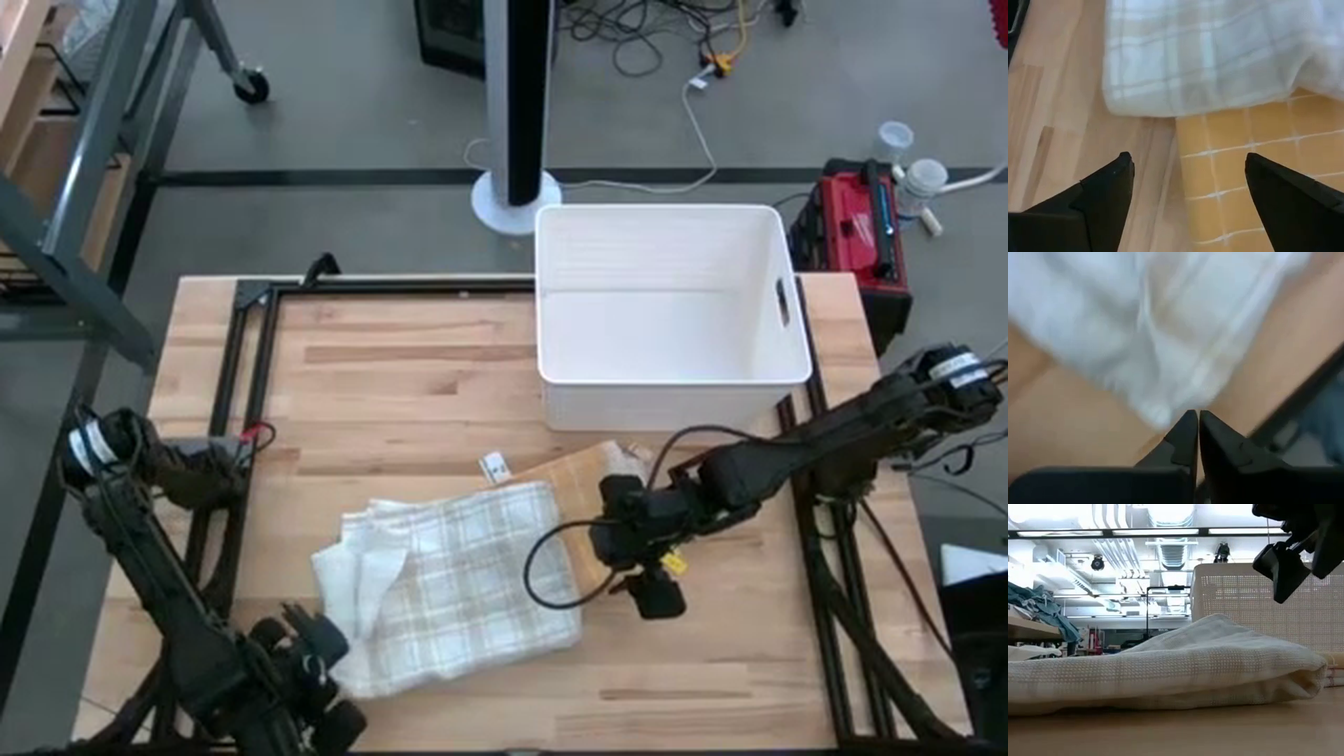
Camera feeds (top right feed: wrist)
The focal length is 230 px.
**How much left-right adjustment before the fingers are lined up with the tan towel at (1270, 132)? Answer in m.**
0.064 right

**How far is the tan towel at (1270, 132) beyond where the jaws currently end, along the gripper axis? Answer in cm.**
7.1

